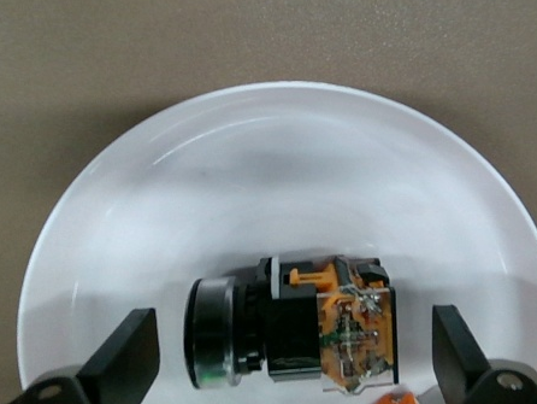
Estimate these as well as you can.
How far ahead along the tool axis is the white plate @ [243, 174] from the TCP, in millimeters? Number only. 6
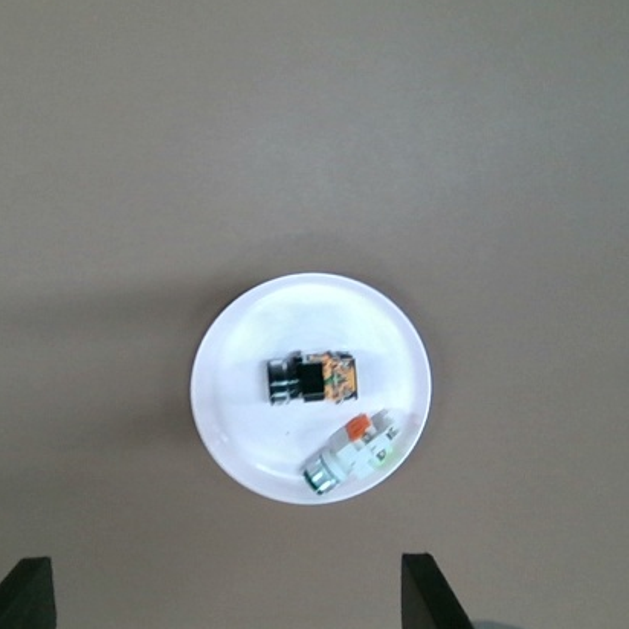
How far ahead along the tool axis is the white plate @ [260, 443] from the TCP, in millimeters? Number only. 313
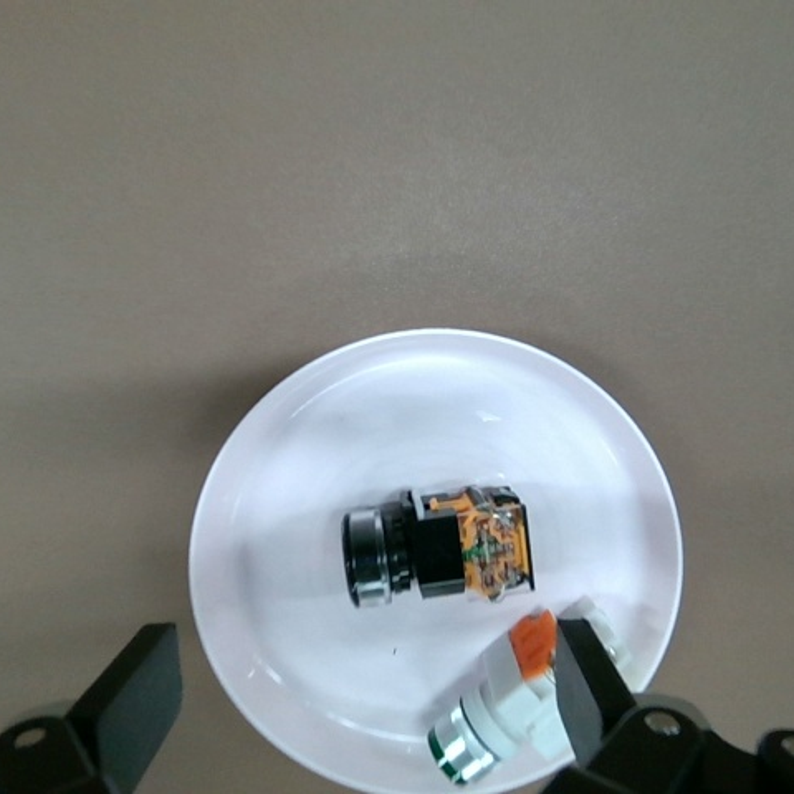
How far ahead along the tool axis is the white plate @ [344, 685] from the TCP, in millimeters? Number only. 91
